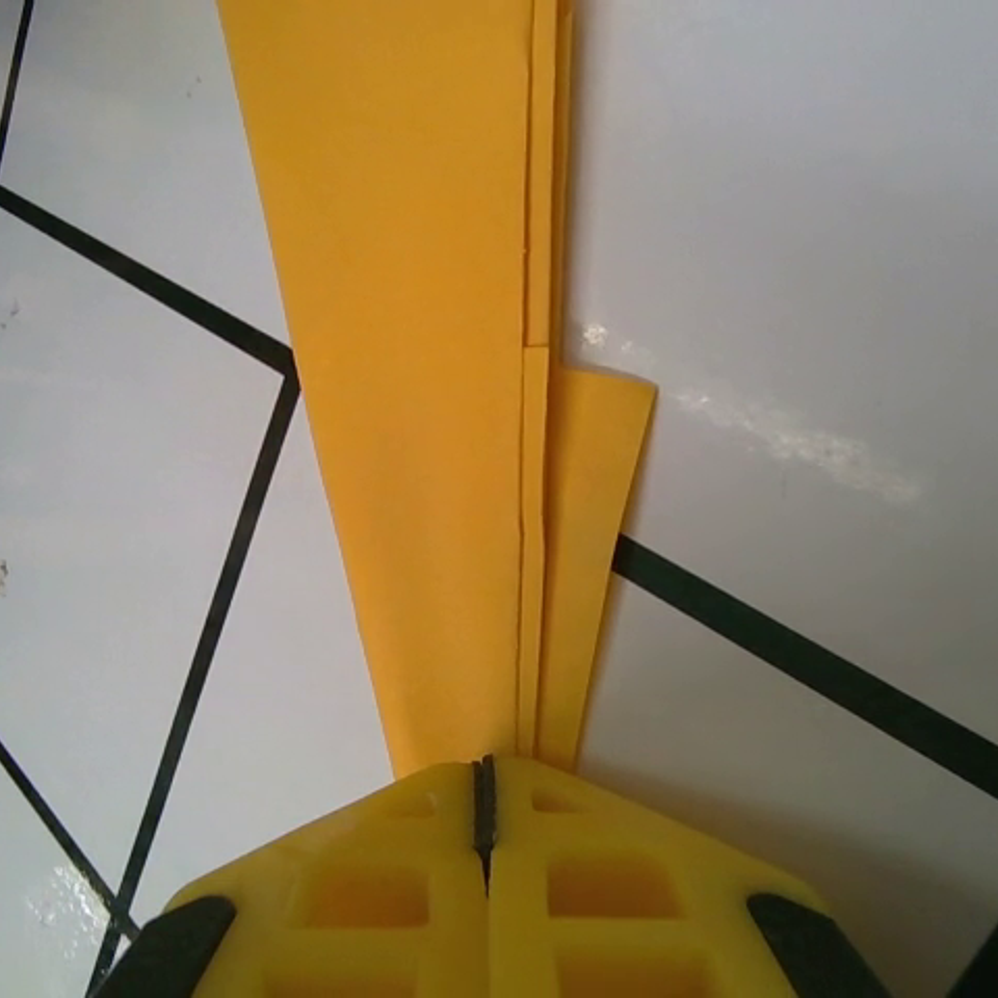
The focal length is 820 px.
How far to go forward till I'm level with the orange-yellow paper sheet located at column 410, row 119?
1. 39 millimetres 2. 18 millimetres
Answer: 1
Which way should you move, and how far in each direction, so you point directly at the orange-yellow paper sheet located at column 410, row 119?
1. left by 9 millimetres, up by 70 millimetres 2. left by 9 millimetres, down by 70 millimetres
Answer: 1
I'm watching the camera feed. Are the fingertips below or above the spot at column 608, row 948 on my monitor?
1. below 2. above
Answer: 2
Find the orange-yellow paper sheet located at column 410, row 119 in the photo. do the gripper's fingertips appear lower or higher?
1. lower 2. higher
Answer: 1
